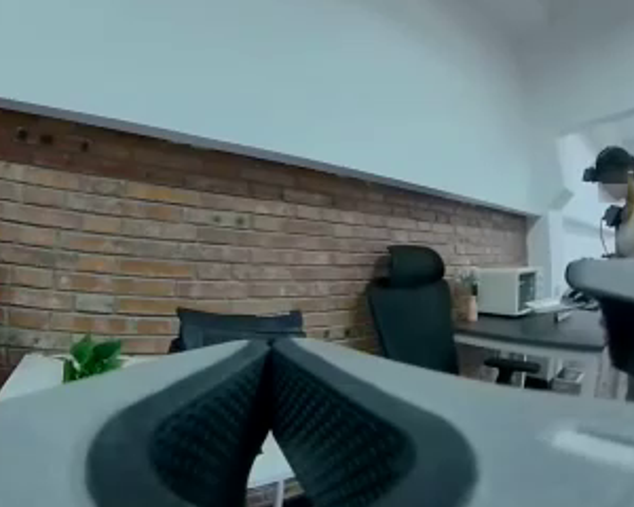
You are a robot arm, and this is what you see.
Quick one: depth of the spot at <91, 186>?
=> Somewhere near 30.8 in.
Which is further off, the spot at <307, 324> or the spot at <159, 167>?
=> Looks like the spot at <307, 324>.
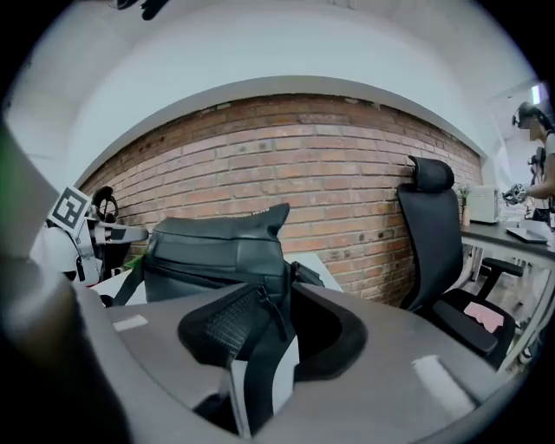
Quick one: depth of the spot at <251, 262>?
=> Somewhere near 5.4 in.
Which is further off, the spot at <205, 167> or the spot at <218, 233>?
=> Looks like the spot at <205, 167>.
